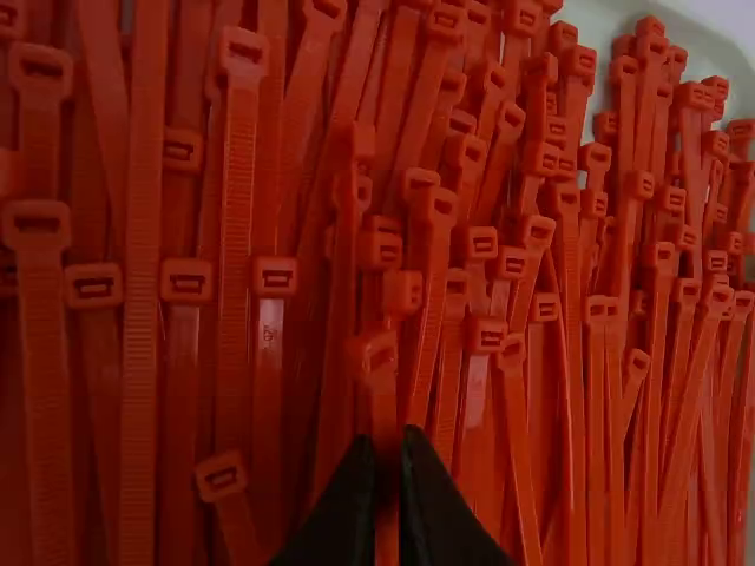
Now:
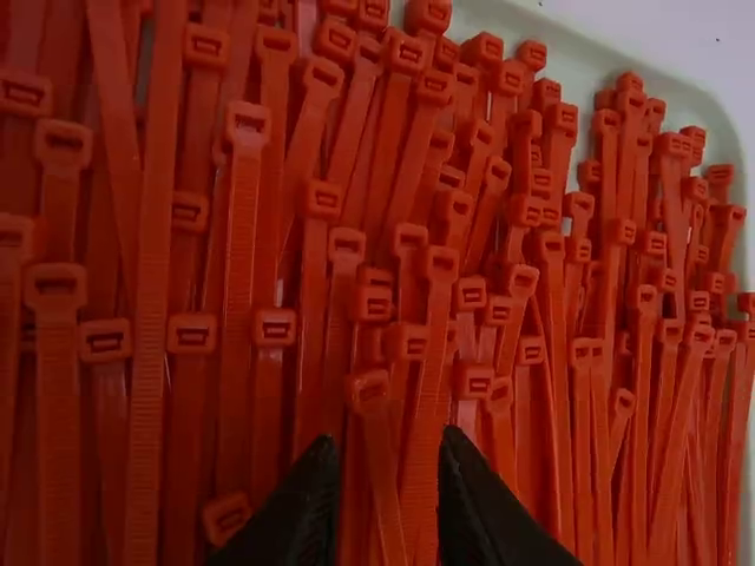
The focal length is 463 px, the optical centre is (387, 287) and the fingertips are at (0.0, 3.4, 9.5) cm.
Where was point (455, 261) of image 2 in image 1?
[454, 205]
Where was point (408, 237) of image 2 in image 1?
[419, 183]
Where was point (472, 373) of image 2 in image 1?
[484, 326]
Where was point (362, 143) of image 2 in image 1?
[368, 82]
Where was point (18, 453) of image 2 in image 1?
[3, 403]
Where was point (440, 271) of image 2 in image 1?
[439, 215]
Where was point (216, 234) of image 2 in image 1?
[211, 173]
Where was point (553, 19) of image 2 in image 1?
out of view
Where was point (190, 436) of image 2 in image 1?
[186, 390]
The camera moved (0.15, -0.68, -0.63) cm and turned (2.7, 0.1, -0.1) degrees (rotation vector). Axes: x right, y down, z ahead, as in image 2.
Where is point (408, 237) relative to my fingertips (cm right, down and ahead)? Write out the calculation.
Same point in image 1: (419, 183)
Lens distortion: small
Without the rotation = (419, 183) rotated by (-2.7, -0.1, 0.1) degrees = (418, 206)
Shift in y = 206 - 237 = -31 px
Pixels from centre = 206 - 287 = -81 px
Depth = (focal length * move down - pixels from centre * move ahead) / shift = (463 * (-0.68) - (-81) * (-0.63)) / (-31) = (-314.84 - 51.03) / (-31) = -365.87 / (-31) = 11.8 cm
Right of the camera = (x - centre x) * depth / focal length = (408 - 387) * 11.8 / 463 = 0.5 cm
Down from the camera = (y - centre y) * depth / focal length = (237 - 287) * 11.8 / 463 = -1.3 cm
From the fingertips = (right, down, depth) - fingertips = (0.5, -1.3, 11.8) - (0.0, 3.4, 9.5) = (0.5, -4.7, 2.3) cm
Is that point where the fingertips would close? no
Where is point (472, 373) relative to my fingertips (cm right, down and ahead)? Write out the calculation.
Same point in image 1: (484, 326)
Lens distortion: small
Without the rotation = (484, 326) rotated by (-2.7, -0.1, 0.1) degrees = (484, 348)
Shift in y = 348 - 373 = -25 px
Pixels from centre = 348 - 287 = 61 px
Depth = (focal length * move down - pixels from centre * move ahead) / shift = (463 * (-0.68) - 61 * (-0.63)) / (-25) = (-314.84 - (-38.43)) / (-25) = -276.41 / (-25) = 11.1 cm
Right of the camera = (x - centre x) * depth / focal length = (472 - 387) * 11.1 / 463 = 2.0 cm
Down from the camera = (y - centre y) * depth / focal length = (373 - 287) * 11.1 / 463 = 2.1 cm
From the fingertips = (right, down, depth) - fingertips = (2.0, 2.1, 11.1) - (0.0, 3.4, 9.5) = (2.0, -1.3, 1.6) cm
Is that point where the fingertips would close? no
